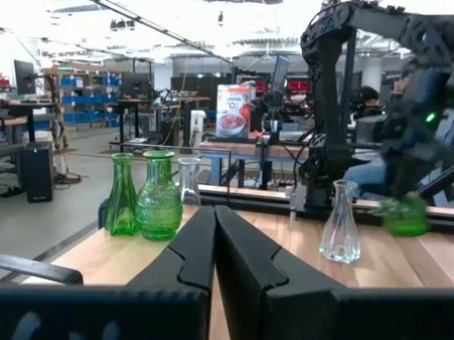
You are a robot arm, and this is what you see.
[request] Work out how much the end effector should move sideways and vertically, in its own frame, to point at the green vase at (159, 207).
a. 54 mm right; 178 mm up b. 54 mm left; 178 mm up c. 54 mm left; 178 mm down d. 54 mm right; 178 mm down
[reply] c
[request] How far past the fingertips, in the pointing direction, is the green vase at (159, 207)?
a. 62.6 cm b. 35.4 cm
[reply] b
